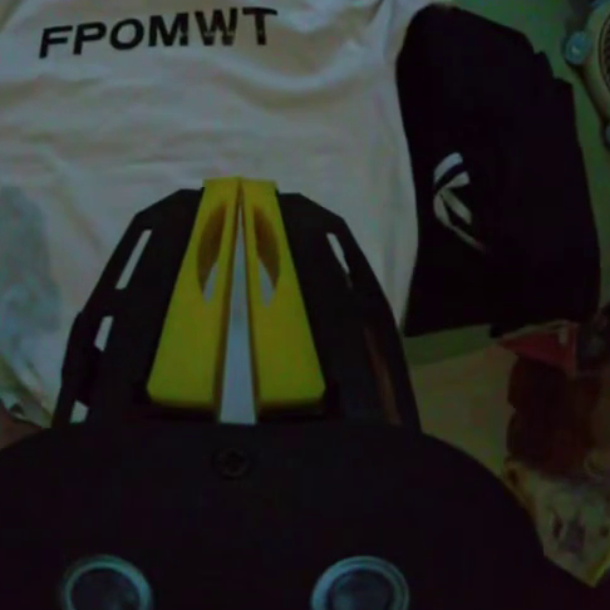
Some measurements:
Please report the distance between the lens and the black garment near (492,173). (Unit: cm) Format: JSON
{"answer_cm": 39.3}

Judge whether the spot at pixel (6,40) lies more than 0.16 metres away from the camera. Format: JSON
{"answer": true}

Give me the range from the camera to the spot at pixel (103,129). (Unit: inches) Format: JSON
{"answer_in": 13.8}

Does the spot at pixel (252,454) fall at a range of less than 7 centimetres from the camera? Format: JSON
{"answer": true}

